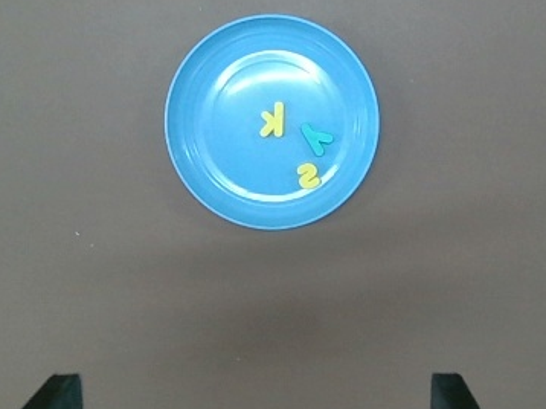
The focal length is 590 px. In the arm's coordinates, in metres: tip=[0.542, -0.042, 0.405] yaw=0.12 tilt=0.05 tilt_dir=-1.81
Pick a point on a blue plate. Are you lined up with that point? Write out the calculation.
Blue plate: at (205, 157)
Going straight down, the gripper lands at: (292, 173)
Gap right in the image ≈ -0.082 m
Gap up in the image ≈ 0.017 m
Image right, in the arm's axes = (cos(yaw), sin(yaw)) = (cos(0.12), sin(0.12)) = (0.993, 0.120)
Image up, in the arm's axes = (-sin(yaw), cos(yaw)) = (-0.120, 0.993)
Move = gap right * image right + gap up * image up = -0.082 * (0.993, 0.120) + 0.017 * (-0.120, 0.993) = (-0.083, 0.007) m
Goal = tip + move = (0.542, -0.042) + (-0.083, 0.007) = (0.459, -0.035) m
Distance to move = sqrt((-0.083)^2 + 0.007^2) = 0.083 m
Lined up (within 0.02 m)? 0.083 >= 0.02, so no
